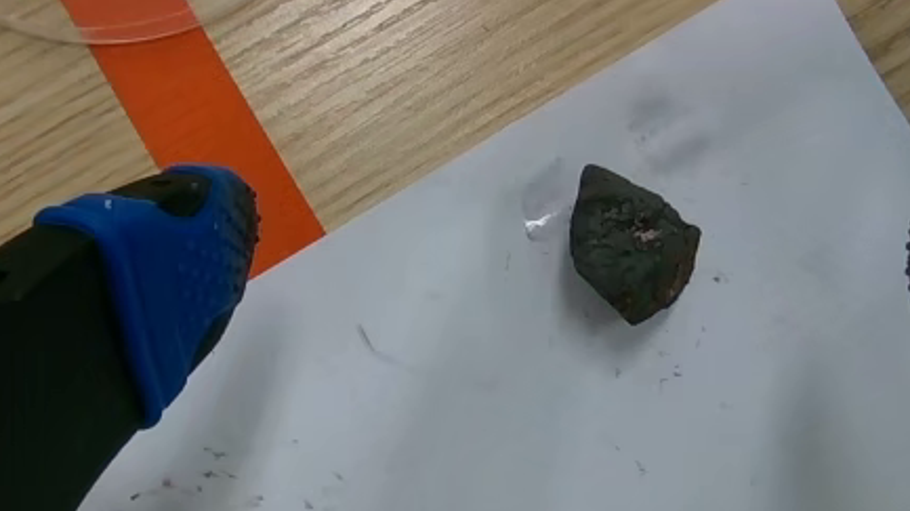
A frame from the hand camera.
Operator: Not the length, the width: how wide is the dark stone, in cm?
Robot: 2.5 cm.
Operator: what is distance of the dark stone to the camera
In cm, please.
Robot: 14.1 cm.
